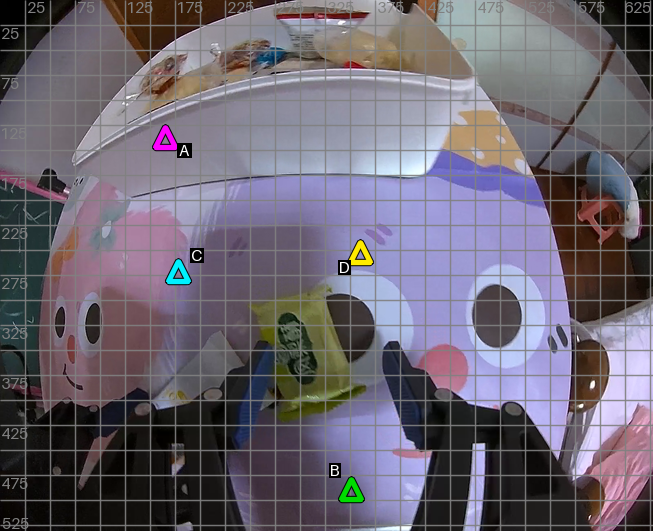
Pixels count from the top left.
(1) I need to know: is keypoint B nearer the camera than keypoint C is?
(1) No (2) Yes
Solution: 2
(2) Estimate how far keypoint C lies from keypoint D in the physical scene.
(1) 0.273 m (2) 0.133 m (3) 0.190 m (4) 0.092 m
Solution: 2
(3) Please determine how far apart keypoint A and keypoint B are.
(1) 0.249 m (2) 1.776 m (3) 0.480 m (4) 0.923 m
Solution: 1
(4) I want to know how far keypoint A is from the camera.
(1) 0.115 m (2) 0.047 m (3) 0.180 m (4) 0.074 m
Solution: 1
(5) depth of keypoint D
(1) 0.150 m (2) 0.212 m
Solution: 1
